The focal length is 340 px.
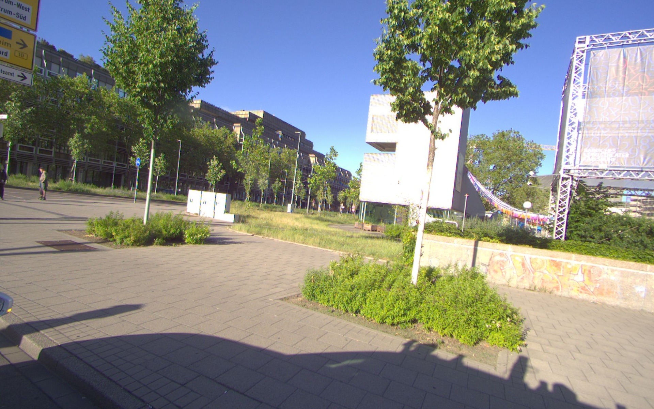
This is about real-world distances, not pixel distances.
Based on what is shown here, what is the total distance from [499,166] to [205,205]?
62.3 metres

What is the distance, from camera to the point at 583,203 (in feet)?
44.4

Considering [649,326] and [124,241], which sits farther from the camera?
[124,241]

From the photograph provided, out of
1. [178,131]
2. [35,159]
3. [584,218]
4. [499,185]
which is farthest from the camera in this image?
[499,185]

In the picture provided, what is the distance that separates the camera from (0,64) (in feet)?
29.6

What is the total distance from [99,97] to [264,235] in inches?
2236

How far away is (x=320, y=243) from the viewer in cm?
1100

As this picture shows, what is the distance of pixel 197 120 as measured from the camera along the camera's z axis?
9395mm

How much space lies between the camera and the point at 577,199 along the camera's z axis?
1472 cm

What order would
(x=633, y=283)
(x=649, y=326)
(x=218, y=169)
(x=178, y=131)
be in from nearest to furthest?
(x=649, y=326)
(x=633, y=283)
(x=178, y=131)
(x=218, y=169)

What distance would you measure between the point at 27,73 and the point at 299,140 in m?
27.2

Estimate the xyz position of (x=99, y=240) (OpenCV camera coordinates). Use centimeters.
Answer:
(-534, 61, 785)

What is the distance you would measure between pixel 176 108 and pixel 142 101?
772mm

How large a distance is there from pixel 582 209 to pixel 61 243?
683 inches

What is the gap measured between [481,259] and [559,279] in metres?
1.60

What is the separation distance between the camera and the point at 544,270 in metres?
7.59

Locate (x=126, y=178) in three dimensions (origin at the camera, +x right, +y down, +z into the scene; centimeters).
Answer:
(-4124, -691, 6863)

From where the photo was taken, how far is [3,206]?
41.3ft

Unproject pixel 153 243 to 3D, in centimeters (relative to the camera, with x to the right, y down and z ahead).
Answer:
(-418, 69, 802)

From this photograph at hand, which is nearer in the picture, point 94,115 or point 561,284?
point 561,284

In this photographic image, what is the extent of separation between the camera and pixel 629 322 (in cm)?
581

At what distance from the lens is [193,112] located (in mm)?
9297
